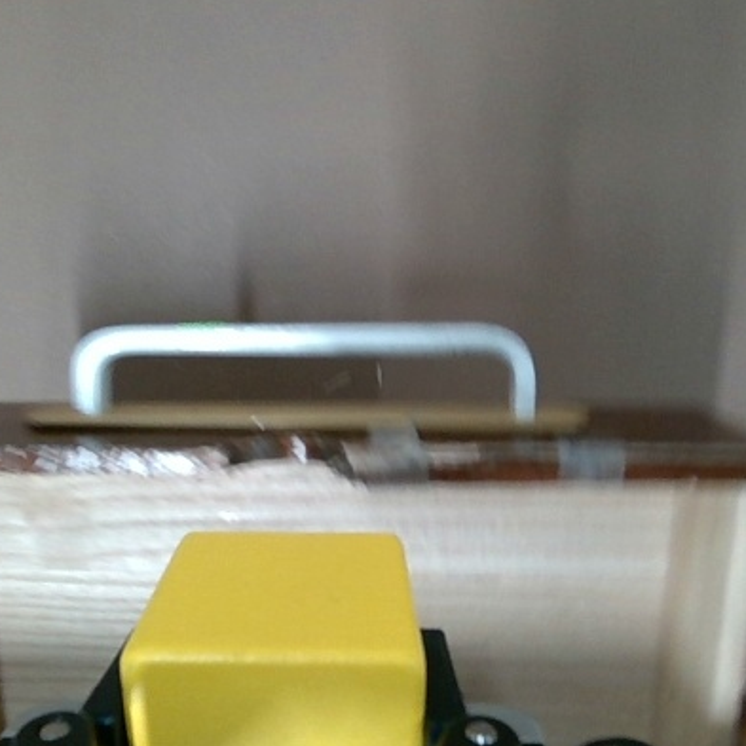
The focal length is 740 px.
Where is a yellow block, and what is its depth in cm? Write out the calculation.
Location: (274, 653)
Opposite edges: (126, 693), (424, 693)
Size in pixels = 424 - 126 = 298 px
Real size ~ 4.9 cm
Distance from the camera = focal length * real size / size in pixels = 740 * 4.9 / 298 = 12.2 cm
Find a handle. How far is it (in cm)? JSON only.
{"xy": [249, 340], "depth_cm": 26.4}
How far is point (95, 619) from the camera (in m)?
0.33
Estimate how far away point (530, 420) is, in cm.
26.0
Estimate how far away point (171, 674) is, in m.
0.12
